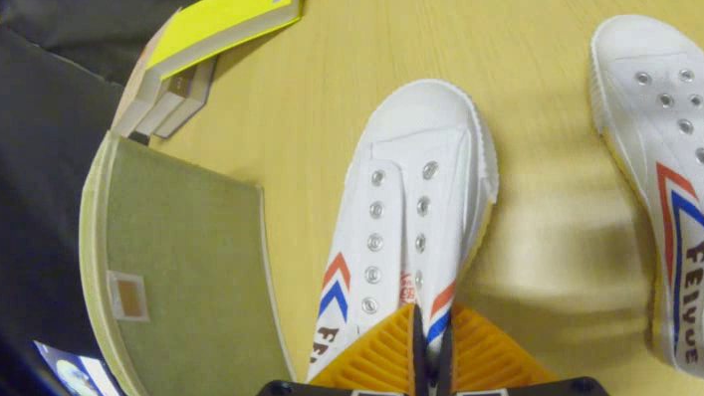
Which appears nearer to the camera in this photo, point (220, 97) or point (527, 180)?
point (527, 180)

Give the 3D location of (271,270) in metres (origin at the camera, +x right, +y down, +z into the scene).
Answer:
(-0.084, 0.083, 0.311)

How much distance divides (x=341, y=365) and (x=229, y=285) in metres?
0.204

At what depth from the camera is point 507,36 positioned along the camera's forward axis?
0.202 meters

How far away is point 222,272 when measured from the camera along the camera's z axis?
265mm

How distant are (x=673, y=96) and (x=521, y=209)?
4.79 inches

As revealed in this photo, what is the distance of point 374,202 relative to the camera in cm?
14.9

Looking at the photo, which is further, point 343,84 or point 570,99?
point 343,84

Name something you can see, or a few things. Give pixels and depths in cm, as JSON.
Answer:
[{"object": "yellow book", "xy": [230, 17], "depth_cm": 38.4}, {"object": "green-grey box panel", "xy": [185, 285], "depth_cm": 22.9}, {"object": "wooden desk", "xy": [485, 7], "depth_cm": 22.0}]

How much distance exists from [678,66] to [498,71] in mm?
136

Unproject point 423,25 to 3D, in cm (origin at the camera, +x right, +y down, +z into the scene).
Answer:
(5.9, -18.7, 25.7)

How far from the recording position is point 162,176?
24.0cm

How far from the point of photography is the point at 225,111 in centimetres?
43.3

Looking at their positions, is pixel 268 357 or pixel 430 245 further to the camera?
pixel 268 357

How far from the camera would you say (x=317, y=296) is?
0.270 metres

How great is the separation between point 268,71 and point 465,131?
0.349 metres

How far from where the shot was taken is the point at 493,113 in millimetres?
201

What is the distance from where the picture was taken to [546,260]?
16.0 cm
